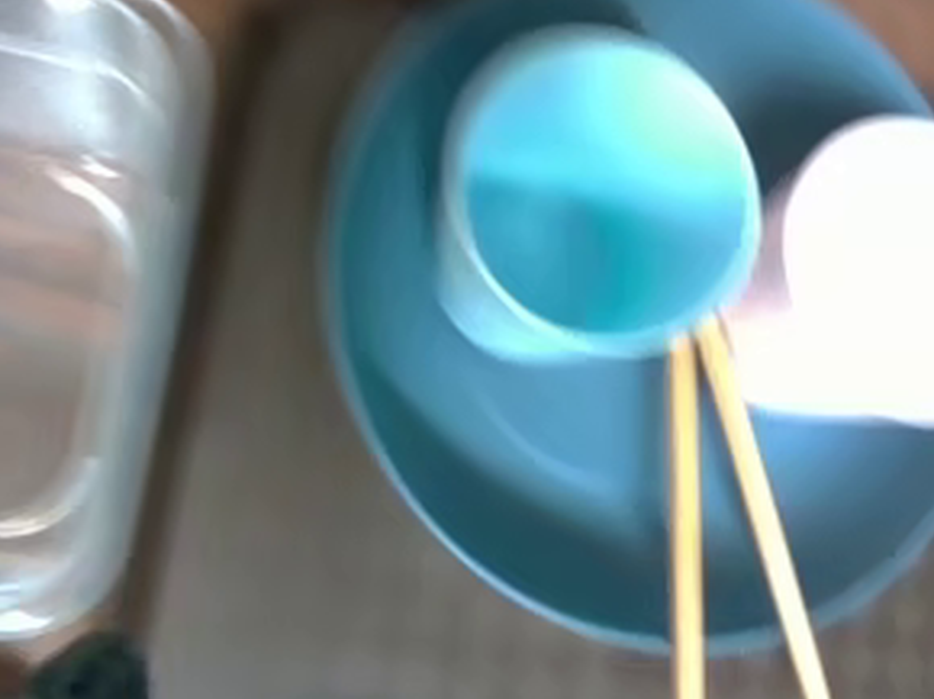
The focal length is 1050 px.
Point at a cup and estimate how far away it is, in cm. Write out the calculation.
Position in the image: (890, 317)
Edge pixels: (878, 415), (906, 117)
Size in the image = sqrt((906 - 878)^2 + (415 - 117)^2) = 299 px
Physical size: about 7.8 cm
Depth = focal length * physical size / size in the image = 1050 * 7.8 / 299 = 27.4 cm
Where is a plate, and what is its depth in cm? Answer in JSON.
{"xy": [516, 446], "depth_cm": 31.6}
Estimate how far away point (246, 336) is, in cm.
30.2
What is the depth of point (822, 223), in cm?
26.2
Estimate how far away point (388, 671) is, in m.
0.295
